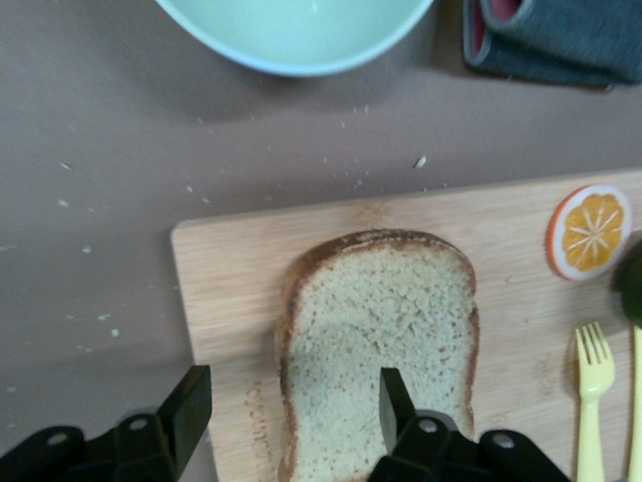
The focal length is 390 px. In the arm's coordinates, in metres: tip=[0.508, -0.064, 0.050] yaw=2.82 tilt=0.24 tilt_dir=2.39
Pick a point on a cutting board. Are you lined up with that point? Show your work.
Cutting board: at (233, 260)
Going straight down, the gripper lands at: (288, 354)
Offset right in the image ~ -0.023 m
Offset up in the image ~ 0.044 m
Image right, in the arm's axes = (cos(yaw), sin(yaw)) = (cos(2.82), sin(2.82)) = (-0.949, 0.316)
Image up, in the arm's axes = (-sin(yaw), cos(yaw)) = (-0.316, -0.949)
Move = offset right * image right + offset up * image up = -0.023 * (-0.949, 0.316) + 0.044 * (-0.316, -0.949) = (0.008, -0.049) m
New position = tip + move = (0.508, -0.064) + (0.008, -0.049) = (0.516, -0.113) m
Distance to move = sqrt(0.008**2 + (-0.049)**2) = 0.050 m
Lined up (within 0.02 m)? 0.050 >= 0.02, so no
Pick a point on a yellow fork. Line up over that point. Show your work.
Yellow fork: at (594, 351)
Going straight down, the gripper lands at: (288, 354)
Offset right in the image ~ 0.195 m
Offset up in the image ~ -0.030 m
Image right, in the arm's axes = (cos(yaw), sin(yaw)) = (cos(2.82), sin(2.82)) = (-0.949, 0.316)
Image up, in the arm's axes = (-sin(yaw), cos(yaw)) = (-0.316, -0.949)
Move = offset right * image right + offset up * image up = 0.195 * (-0.949, 0.316) + (-0.030) * (-0.316, -0.949) = (-0.176, 0.090) m
New position = tip + move = (0.508, -0.064) + (-0.176, 0.090) = (0.332, 0.026) m
Distance to move = sqrt((-0.176)**2 + 0.090**2) = 0.198 m
Already lined up (within 0.02 m)? 0.198 >= 0.02, so no
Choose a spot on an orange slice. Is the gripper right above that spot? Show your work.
Orange slice: at (592, 223)
Going straight down, the gripper lands at: (288, 354)
Offset right in the image ~ 0.182 m
Offset up in the image ~ 0.053 m
Image right, in the arm's axes = (cos(yaw), sin(yaw)) = (cos(2.82), sin(2.82)) = (-0.949, 0.316)
Image up, in the arm's axes = (-sin(yaw), cos(yaw)) = (-0.316, -0.949)
Move = offset right * image right + offset up * image up = 0.182 * (-0.949, 0.316) + 0.053 * (-0.316, -0.949) = (-0.189, 0.007) m
New position = tip + move = (0.508, -0.064) + (-0.189, 0.007) = (0.319, -0.057) m
Distance to move = sqrt((-0.189)**2 + 0.007**2) = 0.189 m
Lined up (within 0.02 m)? 0.189 >= 0.02, so no
